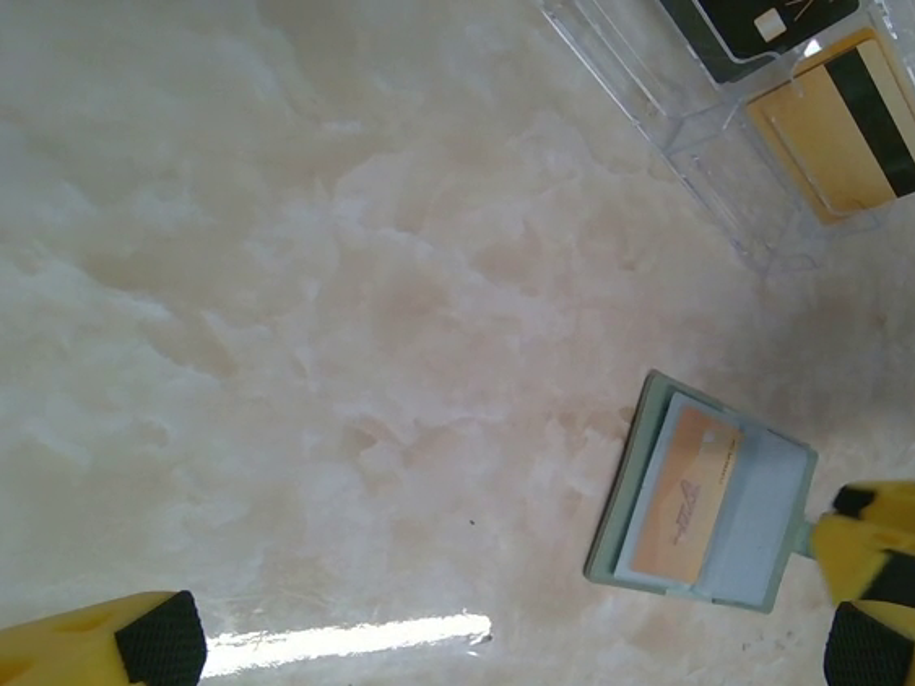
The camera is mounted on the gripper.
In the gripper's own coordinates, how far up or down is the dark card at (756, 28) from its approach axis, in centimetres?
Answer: The TCP, moving up or down in the tool frame to center on the dark card at (756, 28), needs to go 9.2 cm up.
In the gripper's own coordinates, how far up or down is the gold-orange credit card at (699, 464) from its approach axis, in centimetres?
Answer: The up/down offset of the gold-orange credit card at (699, 464) from the tool axis, in the gripper's frame, is 10.5 cm down.
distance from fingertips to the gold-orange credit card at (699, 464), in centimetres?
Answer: Around 25.6 cm to the gold-orange credit card at (699, 464).
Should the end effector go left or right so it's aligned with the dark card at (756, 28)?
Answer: right
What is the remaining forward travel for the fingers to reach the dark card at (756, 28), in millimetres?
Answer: Approx. 218 mm.
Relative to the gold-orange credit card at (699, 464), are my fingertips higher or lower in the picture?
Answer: In the picture, the fingertips appear lower than the gold-orange credit card at (699, 464).
